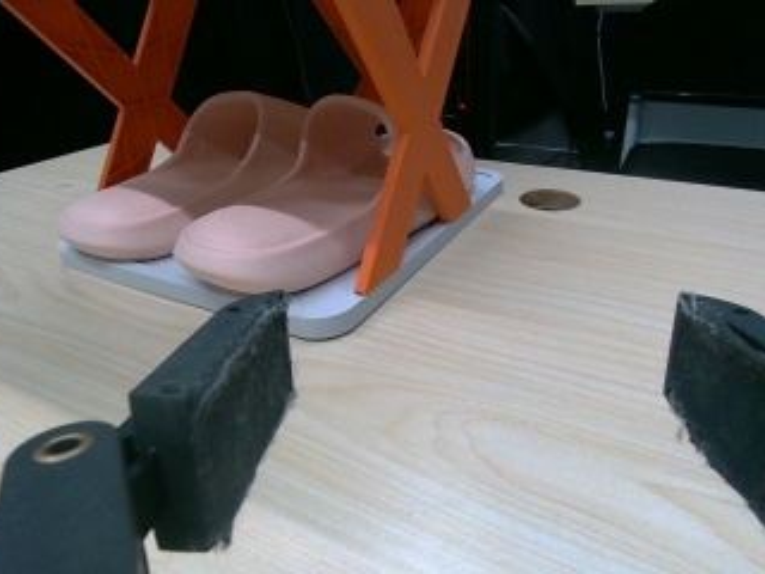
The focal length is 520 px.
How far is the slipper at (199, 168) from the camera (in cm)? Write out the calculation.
Real span: about 17.3 cm
Edges: (82, 250), (295, 103)
Apparent span = sqrt((295 - 82)^2 + (250 - 103)^2) = 259 px
Depth = focal length * real span / apparent span = 520 * 17.3 / 259 = 34.7 cm
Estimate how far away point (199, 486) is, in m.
0.065
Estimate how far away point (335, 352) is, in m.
0.256
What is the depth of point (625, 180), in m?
0.460
